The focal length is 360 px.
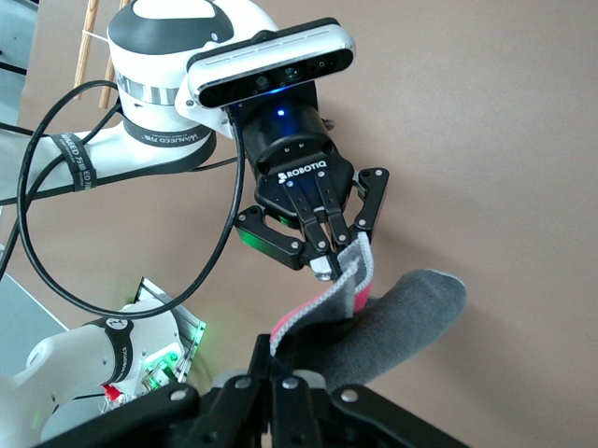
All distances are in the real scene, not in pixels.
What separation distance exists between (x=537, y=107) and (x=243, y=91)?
1.369 feet

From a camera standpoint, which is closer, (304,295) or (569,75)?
(569,75)

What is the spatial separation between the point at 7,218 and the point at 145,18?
1070 mm

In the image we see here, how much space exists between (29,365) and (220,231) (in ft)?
1.184

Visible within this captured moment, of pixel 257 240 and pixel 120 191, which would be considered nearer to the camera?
pixel 257 240

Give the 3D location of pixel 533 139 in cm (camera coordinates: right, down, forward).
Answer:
(31.0, -11.5, 47.9)

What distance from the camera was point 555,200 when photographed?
1.549ft

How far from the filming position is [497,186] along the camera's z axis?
0.501m

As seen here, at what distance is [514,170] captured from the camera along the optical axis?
19.32 inches

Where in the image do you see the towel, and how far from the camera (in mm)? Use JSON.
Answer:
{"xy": [392, 323], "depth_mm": 199}

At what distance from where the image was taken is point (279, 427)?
0.297ft

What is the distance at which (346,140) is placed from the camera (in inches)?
23.26

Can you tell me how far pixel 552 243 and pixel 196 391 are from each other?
516mm

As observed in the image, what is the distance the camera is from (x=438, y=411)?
0.549m

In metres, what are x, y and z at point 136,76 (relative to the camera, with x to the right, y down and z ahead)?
(-0.134, -0.122, 0.293)

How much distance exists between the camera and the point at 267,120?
0.296 m

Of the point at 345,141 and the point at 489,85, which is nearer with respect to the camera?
the point at 489,85

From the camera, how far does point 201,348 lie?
2.454 feet
